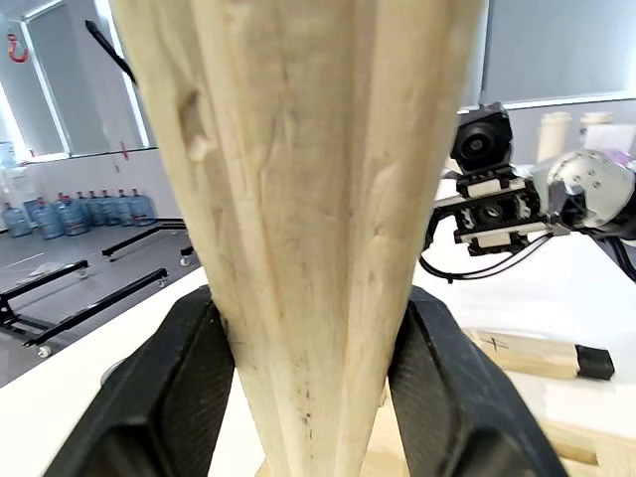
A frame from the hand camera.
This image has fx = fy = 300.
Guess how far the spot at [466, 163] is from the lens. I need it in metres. 0.272m.
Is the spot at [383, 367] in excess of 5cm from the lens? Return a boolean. True
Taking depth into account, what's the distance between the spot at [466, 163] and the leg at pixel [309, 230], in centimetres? 26.5cm.
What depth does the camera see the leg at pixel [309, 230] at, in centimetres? 5.9cm.
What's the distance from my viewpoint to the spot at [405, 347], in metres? 0.077m.
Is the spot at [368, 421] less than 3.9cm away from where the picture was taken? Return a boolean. False
